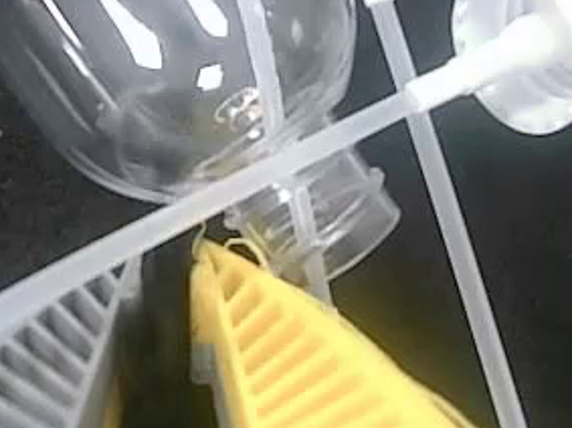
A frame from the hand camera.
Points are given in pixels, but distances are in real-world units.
how far apart pixel (435, 348) and pixel (403, 305)
0.3 inches.
Could you work out the distance between pixel (221, 190) and pixel (342, 227)?
0.7 inches.
Between pixel (43, 334) and pixel (508, 120), which is nearer the lens?
a) pixel (43, 334) b) pixel (508, 120)
a
Could you estimate how far pixel (403, 305) is from the camera?
a) 10.3 inches b) 1.6 inches c) 5.6 inches d) 3.0 inches
c
Pixel (221, 190) closer than 2 inches to the lens?
a) Yes b) No
b
What is the distance between the camera and pixel (435, 348)?
a) 28.8 inches b) 16.7 inches c) 5.6 inches d) 9.7 inches
c
Camera distance of pixel (544, 271)?
a) 8.9 inches b) 3.6 inches c) 5.7 inches
c
